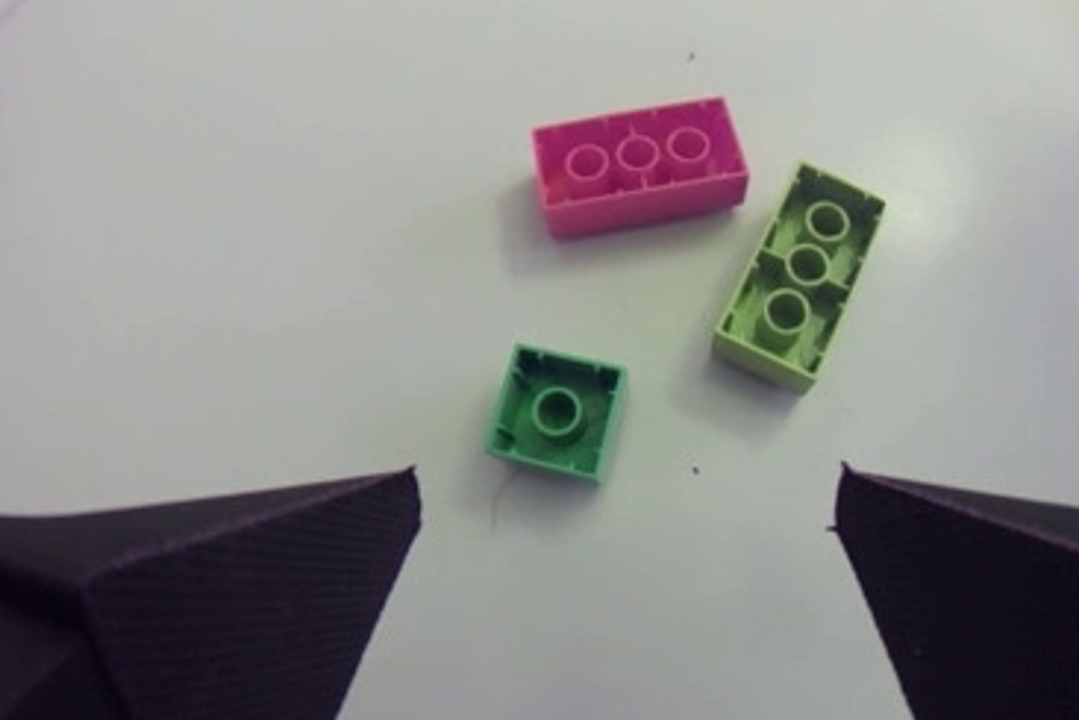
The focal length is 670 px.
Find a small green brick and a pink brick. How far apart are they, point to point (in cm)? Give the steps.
Small green brick: pixel (565, 392), depth ≈ 17.7 cm
Pink brick: pixel (636, 168), depth ≈ 20.0 cm
Gap in the image plane ≈ 6.8 cm
Depth gap = 20.0 − 17.7 = 2.3 cm
Distance = √(gap in the image plane² + depth gap²) = √(6.8² + 2.3²) = 7.2 cm
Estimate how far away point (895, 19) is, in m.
0.246
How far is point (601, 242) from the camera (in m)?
0.216
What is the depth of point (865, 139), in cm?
22.5
